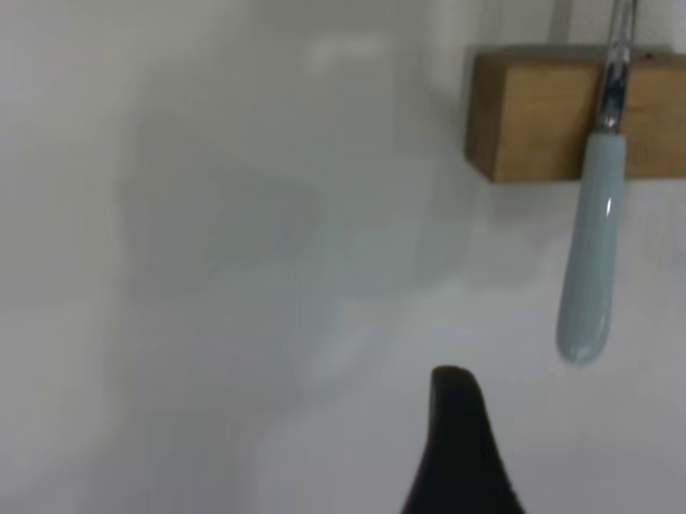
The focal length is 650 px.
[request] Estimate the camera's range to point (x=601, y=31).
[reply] I'd estimate 19.2 cm.
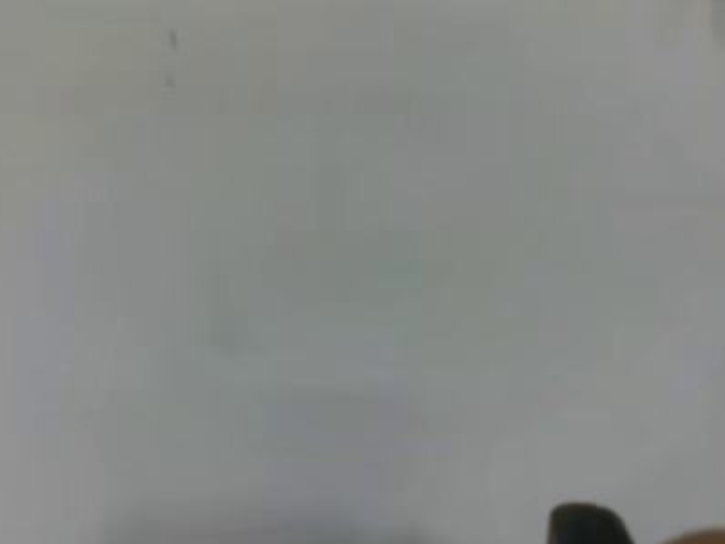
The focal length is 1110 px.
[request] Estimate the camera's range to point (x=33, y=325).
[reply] I'd estimate 46.3 cm.
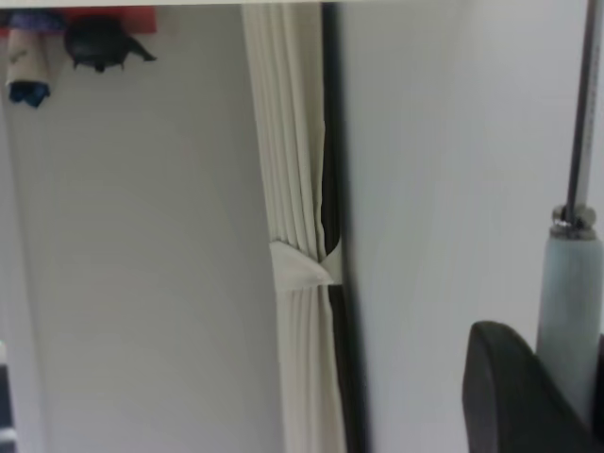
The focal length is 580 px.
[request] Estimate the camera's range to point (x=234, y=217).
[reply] I'd estimate 140.5 cm.
